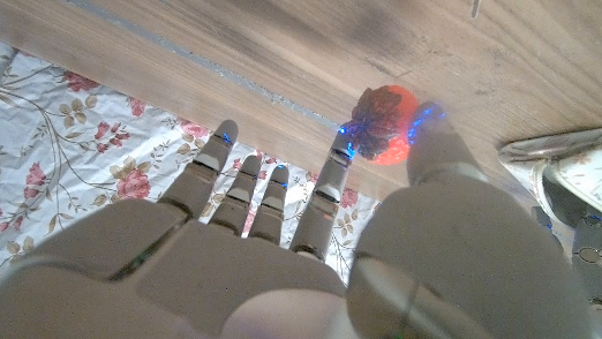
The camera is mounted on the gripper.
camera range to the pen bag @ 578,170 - 8.2 inches
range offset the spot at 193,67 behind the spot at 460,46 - 4.8 inches
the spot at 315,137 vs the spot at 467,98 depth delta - 6.6 inches
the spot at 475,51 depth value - 6.5 inches
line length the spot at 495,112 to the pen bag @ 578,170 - 2.8 inches
